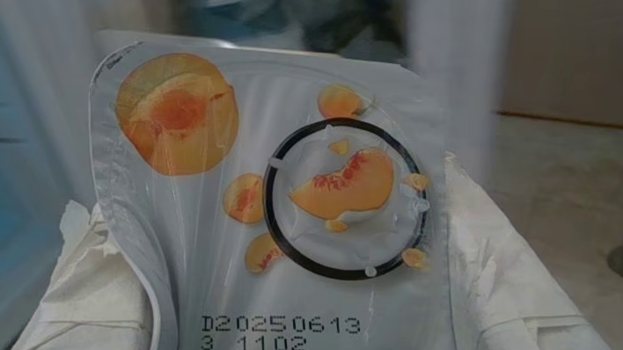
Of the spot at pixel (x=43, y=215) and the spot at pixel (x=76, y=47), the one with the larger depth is the spot at pixel (x=43, y=215).
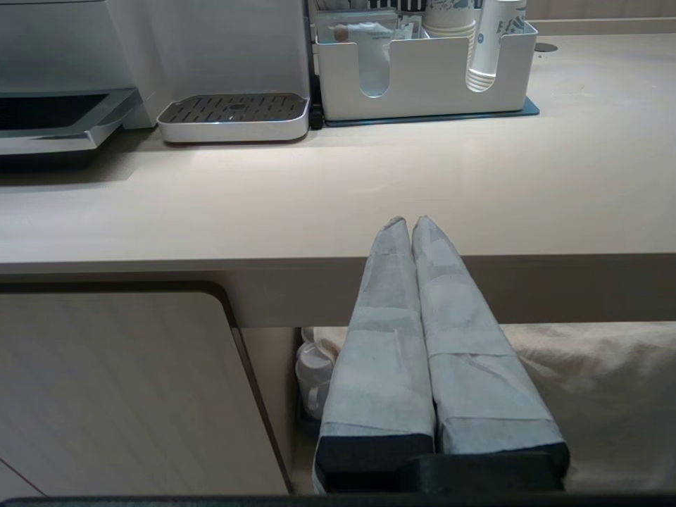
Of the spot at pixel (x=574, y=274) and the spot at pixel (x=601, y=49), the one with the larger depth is the spot at pixel (x=601, y=49).
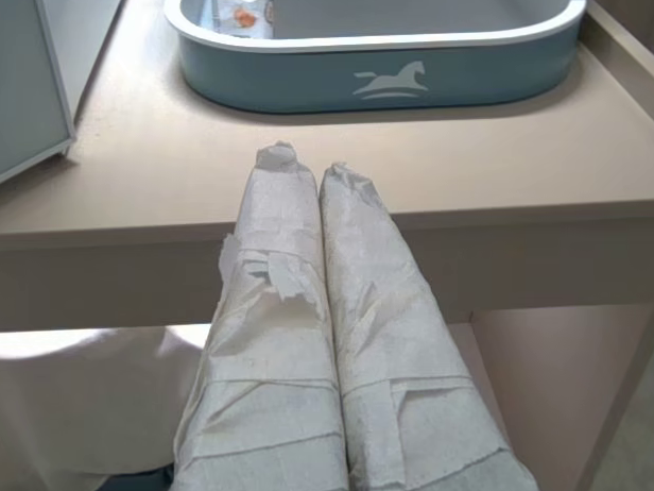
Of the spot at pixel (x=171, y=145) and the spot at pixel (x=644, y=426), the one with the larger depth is the spot at pixel (x=644, y=426).
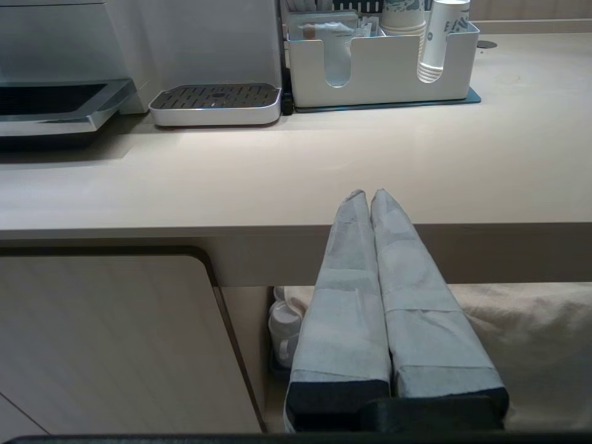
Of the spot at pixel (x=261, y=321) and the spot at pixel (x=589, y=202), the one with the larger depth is the spot at pixel (x=261, y=321).
